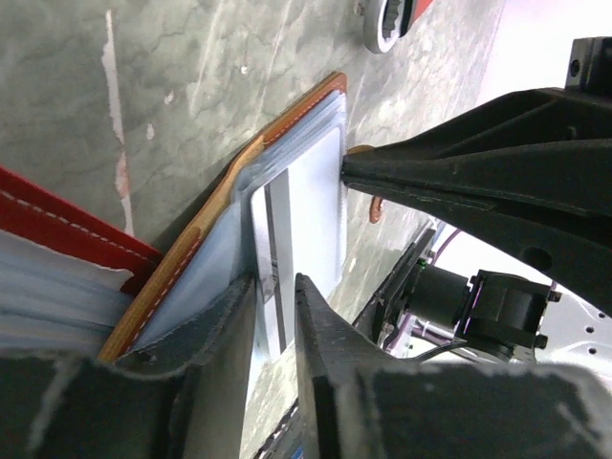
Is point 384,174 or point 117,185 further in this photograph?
point 384,174

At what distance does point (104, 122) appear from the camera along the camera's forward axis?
0.267ft

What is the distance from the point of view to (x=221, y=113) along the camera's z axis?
0.112m

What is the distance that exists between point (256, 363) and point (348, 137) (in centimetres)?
11.2

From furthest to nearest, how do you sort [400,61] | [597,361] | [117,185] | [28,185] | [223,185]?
[597,361]
[400,61]
[223,185]
[117,185]
[28,185]

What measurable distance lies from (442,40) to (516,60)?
14.74 inches

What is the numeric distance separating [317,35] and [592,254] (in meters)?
0.109

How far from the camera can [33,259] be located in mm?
69

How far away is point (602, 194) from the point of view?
0.353 feet

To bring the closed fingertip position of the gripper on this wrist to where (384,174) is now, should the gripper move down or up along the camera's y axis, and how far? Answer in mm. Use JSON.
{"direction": "up", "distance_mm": 39}

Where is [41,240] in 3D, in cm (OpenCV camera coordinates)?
(-4.6, 0.2, 7.0)

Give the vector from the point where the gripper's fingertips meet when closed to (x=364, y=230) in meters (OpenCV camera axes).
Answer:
(0.051, -0.017, 0.131)

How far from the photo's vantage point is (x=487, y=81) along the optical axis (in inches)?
24.48

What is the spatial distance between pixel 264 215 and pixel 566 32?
61.7 cm

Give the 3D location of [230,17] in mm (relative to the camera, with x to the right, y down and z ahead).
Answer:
(-19, -54, 104)

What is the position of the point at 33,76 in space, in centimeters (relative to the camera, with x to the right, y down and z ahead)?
(-4.6, -2.6, 6.7)

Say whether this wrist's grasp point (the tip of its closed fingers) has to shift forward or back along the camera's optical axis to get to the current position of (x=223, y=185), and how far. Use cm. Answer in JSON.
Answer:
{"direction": "back", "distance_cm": 2.9}

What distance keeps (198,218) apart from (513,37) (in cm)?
63.6

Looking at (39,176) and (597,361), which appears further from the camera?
(597,361)

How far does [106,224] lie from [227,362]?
3.8 centimetres

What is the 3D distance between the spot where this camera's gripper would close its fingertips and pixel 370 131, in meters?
0.115

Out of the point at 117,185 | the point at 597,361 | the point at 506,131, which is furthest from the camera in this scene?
the point at 597,361

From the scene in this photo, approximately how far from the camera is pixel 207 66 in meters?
0.102

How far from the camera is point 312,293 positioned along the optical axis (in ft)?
0.390

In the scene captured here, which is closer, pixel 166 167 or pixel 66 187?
pixel 66 187

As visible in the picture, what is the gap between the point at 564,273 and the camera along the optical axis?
123 mm

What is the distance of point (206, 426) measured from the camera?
0.066 m
